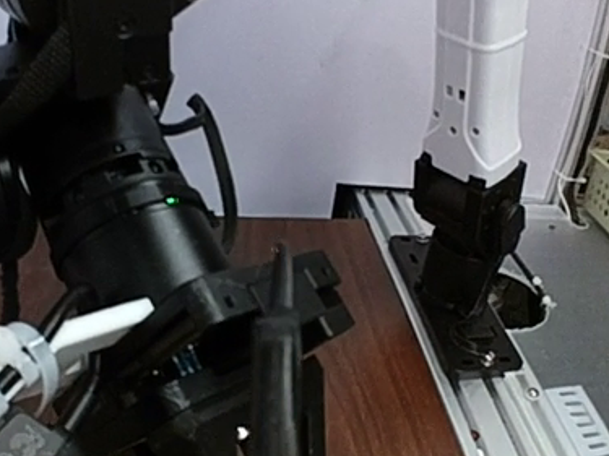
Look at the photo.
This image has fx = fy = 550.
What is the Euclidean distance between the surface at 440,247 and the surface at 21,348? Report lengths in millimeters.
Roughly 384 millimeters in a straight line.
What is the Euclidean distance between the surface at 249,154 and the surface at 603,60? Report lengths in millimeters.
Roughly 455 millimeters in a straight line.
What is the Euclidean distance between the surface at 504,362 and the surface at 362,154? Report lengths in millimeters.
Roughly 318 millimeters in a straight line.
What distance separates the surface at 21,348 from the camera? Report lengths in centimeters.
About 11.1 centimeters from the camera.
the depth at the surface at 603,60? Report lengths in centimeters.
I'd say 59.2 centimeters.
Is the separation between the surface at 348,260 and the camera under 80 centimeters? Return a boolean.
true
